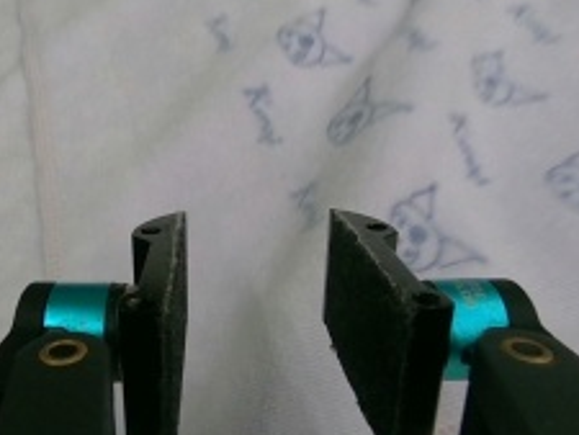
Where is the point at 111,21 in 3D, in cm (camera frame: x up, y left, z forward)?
(9.2, 8.3, 25.5)

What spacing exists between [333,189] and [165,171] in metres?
0.059

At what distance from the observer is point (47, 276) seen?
0.169 meters

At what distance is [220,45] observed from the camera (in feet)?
0.783

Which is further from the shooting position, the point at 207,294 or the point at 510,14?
the point at 510,14

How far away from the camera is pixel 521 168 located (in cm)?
18.9

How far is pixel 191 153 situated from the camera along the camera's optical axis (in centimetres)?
20.1

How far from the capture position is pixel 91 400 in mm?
57

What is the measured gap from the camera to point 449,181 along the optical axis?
185 mm

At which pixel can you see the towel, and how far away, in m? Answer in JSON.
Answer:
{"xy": [374, 96], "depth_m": 0.211}

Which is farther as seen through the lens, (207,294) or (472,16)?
(472,16)

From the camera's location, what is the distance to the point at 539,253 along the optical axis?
171 mm

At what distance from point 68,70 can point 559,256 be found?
0.197m

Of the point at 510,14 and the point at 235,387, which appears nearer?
the point at 235,387

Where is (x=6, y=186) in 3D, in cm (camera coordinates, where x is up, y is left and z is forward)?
(1.2, 10.4, 19.3)

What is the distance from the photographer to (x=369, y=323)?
89 millimetres
